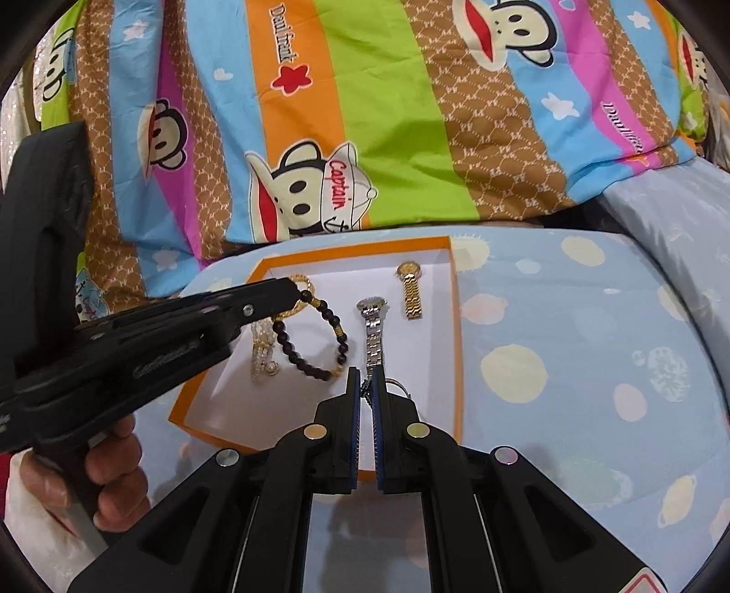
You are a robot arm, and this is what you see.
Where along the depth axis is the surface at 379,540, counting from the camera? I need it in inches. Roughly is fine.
5 inches
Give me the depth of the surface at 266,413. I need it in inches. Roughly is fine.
8 inches
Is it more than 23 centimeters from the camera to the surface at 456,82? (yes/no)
Yes
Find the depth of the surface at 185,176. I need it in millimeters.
490 millimeters
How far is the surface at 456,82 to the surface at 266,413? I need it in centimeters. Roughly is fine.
49 centimeters
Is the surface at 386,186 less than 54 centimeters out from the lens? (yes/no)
Yes
